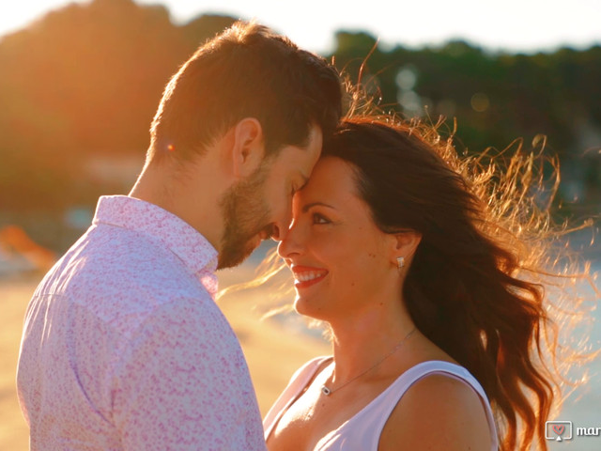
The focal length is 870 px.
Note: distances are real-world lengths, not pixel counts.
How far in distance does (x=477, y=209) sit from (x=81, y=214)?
145 feet

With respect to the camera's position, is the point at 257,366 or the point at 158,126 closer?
the point at 158,126

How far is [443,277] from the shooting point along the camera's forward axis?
2.97 m

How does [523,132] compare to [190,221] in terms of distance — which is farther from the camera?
[523,132]

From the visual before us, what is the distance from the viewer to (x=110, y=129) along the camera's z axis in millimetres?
56861

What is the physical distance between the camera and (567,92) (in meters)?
68.1

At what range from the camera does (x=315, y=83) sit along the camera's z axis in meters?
1.99

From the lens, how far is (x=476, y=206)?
3.00 meters

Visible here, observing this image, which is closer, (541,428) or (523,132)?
(541,428)

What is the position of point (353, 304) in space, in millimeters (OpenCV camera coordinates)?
(170, 256, 2811)

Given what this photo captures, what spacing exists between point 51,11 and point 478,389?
65.8 m

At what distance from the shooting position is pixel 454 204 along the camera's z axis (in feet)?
9.60

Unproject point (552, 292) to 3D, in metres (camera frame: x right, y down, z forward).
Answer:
(1.05, 0.28, 3.69)

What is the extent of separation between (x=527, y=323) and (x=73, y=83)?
188 ft

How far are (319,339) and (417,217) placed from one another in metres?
13.8

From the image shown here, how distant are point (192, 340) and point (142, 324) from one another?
9 centimetres

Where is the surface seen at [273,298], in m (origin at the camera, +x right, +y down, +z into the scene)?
(-0.13, 0.34, 4.08)

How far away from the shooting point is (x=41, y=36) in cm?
6053

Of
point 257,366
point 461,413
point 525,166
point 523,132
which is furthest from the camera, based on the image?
point 523,132

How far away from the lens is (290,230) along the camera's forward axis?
2.83 metres

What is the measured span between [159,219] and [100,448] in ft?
1.52

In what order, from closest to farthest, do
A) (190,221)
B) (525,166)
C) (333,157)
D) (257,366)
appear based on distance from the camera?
(190,221), (333,157), (525,166), (257,366)

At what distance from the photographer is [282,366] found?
12.4 metres
